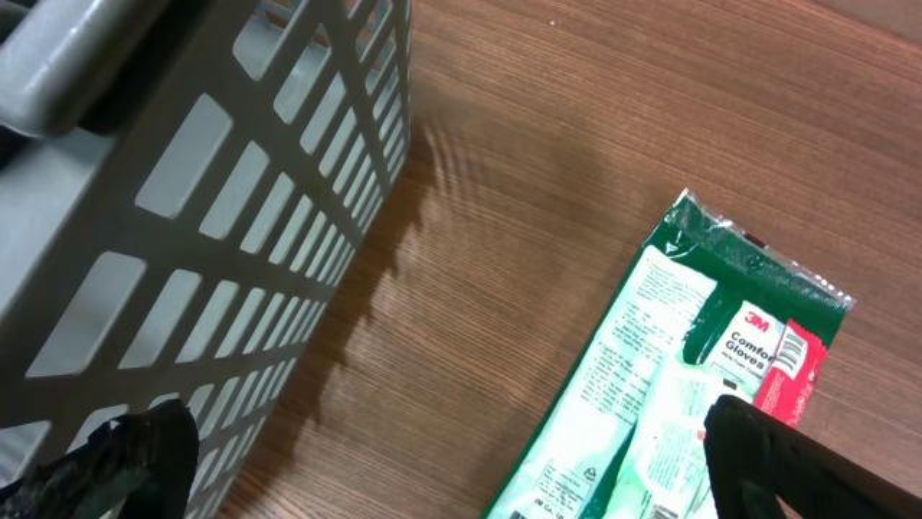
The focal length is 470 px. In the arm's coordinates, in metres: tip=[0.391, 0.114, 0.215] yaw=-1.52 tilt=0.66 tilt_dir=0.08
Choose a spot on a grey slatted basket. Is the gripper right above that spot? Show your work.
Grey slatted basket: at (172, 216)
Where the gripper would land: (468, 379)
Offset right in the image ≈ -0.073 m
Offset up in the image ≈ 0.048 m
Image right, in the arm's axes = (cos(yaw), sin(yaw)) = (cos(-1.52), sin(-1.52)) = (0.051, -0.999)
Image up, in the arm's axes = (-sin(yaw), cos(yaw)) = (0.999, 0.051)
Move = offset right × image right + offset up × image up = -0.073 × (0.051, -0.999) + 0.048 × (0.999, 0.051) = (0.044, 0.075) m
Goal = tip + move = (0.391, 0.114) + (0.044, 0.075) = (0.435, 0.189) m
Length of the move = √(0.044² + 0.075²) = 0.087 m
Lined up (within 0.02 m)? 0.087 ≥ 0.02, so no
